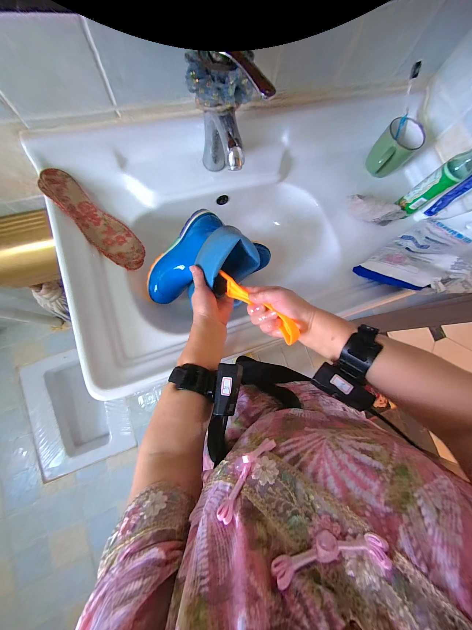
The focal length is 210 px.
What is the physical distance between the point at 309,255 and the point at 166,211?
1.161 feet

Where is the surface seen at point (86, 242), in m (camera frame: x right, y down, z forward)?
(-0.286, -0.138, 0.397)

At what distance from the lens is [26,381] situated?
41.49 inches

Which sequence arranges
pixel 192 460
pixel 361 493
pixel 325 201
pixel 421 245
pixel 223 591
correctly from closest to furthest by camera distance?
pixel 223 591 → pixel 361 493 → pixel 192 460 → pixel 421 245 → pixel 325 201

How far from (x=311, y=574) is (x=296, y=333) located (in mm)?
212

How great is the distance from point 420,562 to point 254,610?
0.318 feet

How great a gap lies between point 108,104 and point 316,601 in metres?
0.635

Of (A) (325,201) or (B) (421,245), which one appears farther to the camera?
(A) (325,201)

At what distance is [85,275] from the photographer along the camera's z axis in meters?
0.381

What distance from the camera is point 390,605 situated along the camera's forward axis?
113mm

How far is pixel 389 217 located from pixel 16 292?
4.033 ft

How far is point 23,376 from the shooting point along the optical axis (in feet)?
3.434

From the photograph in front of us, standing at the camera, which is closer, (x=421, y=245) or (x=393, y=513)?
(x=393, y=513)

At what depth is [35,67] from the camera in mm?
301

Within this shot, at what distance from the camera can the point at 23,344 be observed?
3.444 ft

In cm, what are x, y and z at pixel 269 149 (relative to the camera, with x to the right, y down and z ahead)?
(7.7, -38.4, 48.3)

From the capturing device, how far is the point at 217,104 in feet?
1.011

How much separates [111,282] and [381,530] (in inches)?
18.95

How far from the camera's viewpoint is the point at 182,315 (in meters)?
0.482

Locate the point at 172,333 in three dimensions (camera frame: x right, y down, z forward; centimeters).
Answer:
(-14.1, 4.1, 46.3)

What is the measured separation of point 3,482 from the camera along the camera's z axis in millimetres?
959

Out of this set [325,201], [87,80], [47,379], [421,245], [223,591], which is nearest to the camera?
[223,591]

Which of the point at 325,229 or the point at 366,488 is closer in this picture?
the point at 366,488
